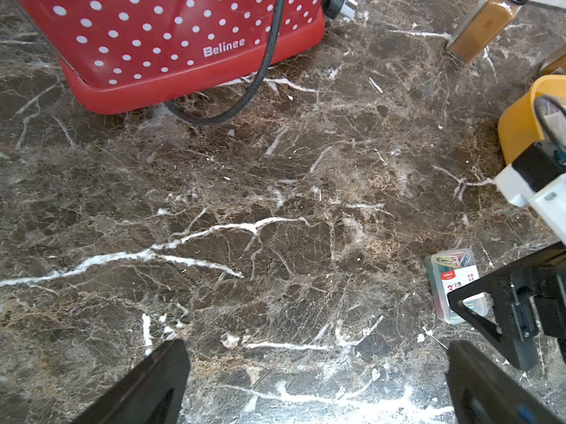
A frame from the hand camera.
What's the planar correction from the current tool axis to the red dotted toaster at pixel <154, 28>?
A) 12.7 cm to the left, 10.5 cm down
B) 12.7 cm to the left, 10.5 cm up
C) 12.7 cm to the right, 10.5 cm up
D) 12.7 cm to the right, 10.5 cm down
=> B)
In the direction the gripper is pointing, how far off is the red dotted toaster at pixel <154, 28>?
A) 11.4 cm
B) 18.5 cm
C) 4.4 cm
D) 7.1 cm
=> B)
